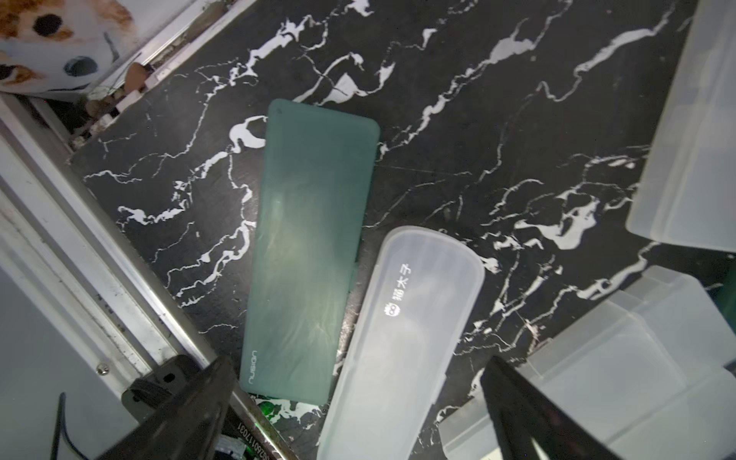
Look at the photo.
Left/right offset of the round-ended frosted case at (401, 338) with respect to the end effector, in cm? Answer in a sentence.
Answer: The horizontal offset in the image from the tool tip to the round-ended frosted case at (401, 338) is 3.1 centimeters right.
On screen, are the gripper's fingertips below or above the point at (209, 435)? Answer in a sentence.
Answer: The gripper's fingertips appear above the point at (209, 435) in the image.
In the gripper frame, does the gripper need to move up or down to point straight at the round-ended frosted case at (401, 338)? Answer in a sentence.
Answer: In the gripper frame, the vertical direction toward the round-ended frosted case at (401, 338) is down.
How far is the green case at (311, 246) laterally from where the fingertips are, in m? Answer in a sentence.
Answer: The side-to-side move that centers the gripper on the green case at (311, 246) is 0.032 meters left.
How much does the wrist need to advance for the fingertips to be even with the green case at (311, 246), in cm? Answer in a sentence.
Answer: In the gripper's forward direction, the gap from the tips to the green case at (311, 246) measures 8.4 centimeters.
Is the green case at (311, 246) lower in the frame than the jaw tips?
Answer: No.
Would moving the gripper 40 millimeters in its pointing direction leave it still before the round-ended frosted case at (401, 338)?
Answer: Yes
